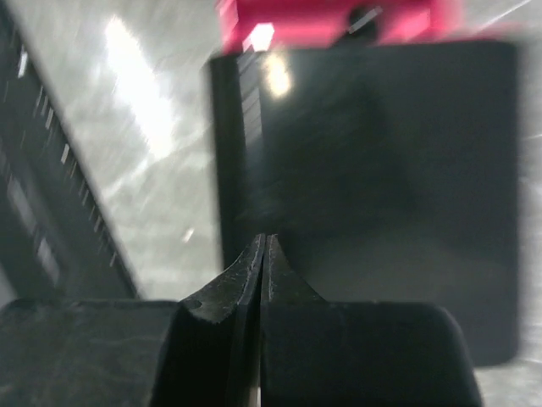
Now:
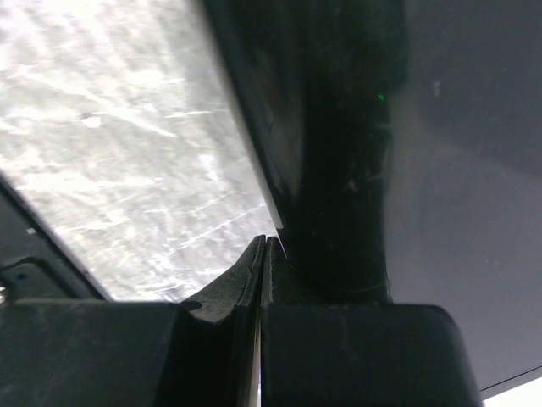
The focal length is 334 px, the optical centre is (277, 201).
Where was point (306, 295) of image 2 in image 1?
on the gripper
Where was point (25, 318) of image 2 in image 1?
on the gripper
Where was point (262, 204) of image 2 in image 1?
hidden
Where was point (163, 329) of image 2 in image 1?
on the gripper
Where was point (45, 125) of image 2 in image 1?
[162, 234]
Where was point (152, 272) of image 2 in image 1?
hidden
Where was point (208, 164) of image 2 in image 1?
hidden
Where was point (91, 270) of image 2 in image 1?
hidden
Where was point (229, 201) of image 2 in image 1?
hidden
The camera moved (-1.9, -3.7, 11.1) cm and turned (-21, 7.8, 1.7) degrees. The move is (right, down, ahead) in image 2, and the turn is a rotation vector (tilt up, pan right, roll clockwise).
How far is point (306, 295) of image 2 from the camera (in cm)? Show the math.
In image 1: it moves with the camera, so can't triangulate
Estimated depth: about 8.3 cm
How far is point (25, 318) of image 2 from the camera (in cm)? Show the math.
In image 1: it moves with the camera, so can't triangulate
Estimated depth: about 3.3 cm
